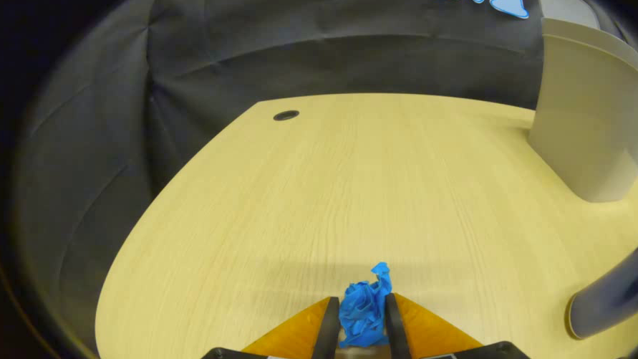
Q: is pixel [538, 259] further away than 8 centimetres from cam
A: yes
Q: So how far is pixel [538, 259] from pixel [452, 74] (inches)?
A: approx. 24.0 inches
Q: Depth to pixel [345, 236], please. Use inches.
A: approx. 7.7 inches
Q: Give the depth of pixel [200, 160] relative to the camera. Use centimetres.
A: approx. 36.6 centimetres
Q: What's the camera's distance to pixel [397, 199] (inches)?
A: approx. 8.8 inches
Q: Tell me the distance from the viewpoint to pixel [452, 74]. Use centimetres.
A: approx. 51.4 centimetres
